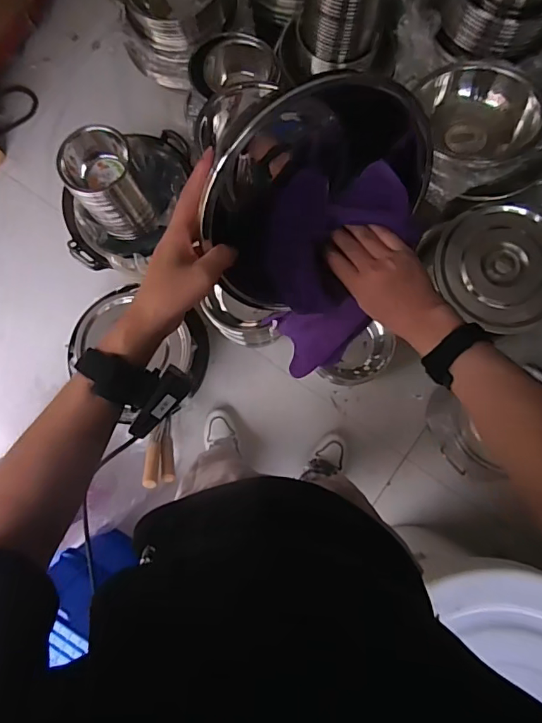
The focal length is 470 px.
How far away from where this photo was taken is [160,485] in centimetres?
116.2

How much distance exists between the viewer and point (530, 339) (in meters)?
1.406

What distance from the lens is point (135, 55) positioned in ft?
4.244

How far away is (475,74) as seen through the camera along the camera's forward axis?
3.231ft

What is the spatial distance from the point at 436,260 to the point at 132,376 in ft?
2.698

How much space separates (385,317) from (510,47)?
983 millimetres

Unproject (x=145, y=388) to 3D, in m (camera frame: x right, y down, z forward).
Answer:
(-0.115, 0.025, 0.432)

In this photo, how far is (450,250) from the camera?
1026 mm

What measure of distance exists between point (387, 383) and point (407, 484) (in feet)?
0.954

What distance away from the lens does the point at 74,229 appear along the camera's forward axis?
1.311m

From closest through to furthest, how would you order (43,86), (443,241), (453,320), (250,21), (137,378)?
1. (137,378)
2. (453,320)
3. (443,241)
4. (250,21)
5. (43,86)

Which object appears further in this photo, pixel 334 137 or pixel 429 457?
pixel 429 457

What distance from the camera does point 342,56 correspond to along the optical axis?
4.009 feet

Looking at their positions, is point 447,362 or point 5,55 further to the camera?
point 5,55

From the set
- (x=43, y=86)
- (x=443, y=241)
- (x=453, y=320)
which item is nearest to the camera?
(x=453, y=320)

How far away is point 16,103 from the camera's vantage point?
1.486m

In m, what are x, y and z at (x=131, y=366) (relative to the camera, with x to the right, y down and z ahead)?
(-0.119, 0.004, 0.400)

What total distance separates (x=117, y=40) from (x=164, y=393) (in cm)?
154.6

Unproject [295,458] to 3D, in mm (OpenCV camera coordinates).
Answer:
(68, 272, 1347)

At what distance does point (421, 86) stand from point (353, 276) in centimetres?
75.3

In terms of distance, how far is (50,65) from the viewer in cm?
152.8

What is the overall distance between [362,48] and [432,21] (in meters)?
0.184
